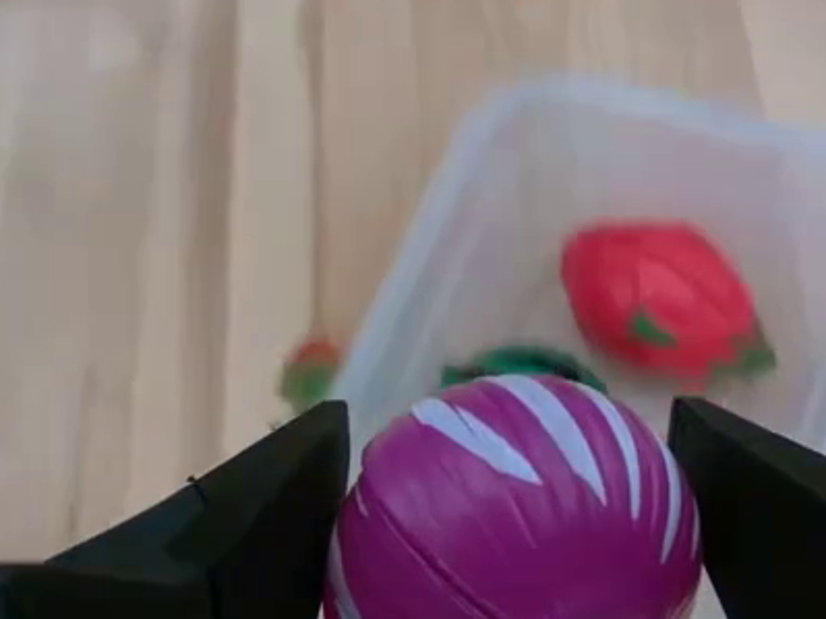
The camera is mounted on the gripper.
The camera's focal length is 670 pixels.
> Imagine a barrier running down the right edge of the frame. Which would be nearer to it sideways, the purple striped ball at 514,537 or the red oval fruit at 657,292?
the red oval fruit
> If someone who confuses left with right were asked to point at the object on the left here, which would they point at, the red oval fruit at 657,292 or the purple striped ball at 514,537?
the red oval fruit
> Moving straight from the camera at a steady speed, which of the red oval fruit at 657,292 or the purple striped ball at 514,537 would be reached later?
the red oval fruit
